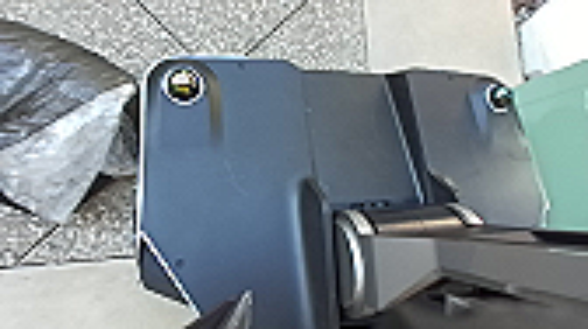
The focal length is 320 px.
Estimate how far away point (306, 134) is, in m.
0.489
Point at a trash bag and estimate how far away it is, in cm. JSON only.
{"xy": [54, 166], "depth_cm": 48.8}
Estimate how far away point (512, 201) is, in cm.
55.3
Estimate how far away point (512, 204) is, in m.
0.551
